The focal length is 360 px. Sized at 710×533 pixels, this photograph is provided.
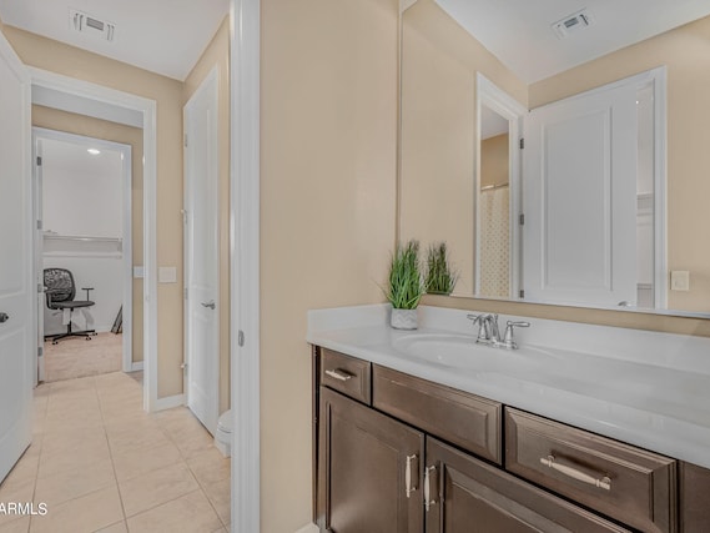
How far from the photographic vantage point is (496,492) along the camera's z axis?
33.0 inches

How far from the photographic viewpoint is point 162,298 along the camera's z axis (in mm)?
2885

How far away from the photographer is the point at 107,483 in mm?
1880

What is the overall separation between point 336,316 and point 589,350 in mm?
903

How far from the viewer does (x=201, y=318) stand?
2586 millimetres

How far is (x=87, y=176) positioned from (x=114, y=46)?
4.34 metres

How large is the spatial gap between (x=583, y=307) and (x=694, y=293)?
0.27 meters

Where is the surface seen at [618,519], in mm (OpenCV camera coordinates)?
(484, 465, 663)

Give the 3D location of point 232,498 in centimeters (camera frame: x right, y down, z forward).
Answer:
(-45, 86, 135)

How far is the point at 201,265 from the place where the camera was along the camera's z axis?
8.53 feet

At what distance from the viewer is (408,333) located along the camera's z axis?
148 centimetres

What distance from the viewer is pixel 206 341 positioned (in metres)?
2.51

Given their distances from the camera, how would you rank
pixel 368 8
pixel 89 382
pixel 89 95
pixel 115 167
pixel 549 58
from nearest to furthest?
pixel 549 58 < pixel 368 8 < pixel 89 95 < pixel 89 382 < pixel 115 167

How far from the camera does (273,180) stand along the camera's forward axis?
1363mm

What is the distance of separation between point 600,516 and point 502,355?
56 cm

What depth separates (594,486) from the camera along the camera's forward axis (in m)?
0.67

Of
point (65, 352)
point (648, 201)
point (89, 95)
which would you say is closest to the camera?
point (648, 201)

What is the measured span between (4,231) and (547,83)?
2.64m

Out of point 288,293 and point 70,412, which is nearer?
point 288,293

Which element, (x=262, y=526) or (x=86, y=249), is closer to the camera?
(x=262, y=526)

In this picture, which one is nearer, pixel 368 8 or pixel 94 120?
pixel 368 8

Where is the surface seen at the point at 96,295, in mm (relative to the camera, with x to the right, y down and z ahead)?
(-4264, 473, 5998)

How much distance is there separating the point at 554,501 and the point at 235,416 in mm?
1033
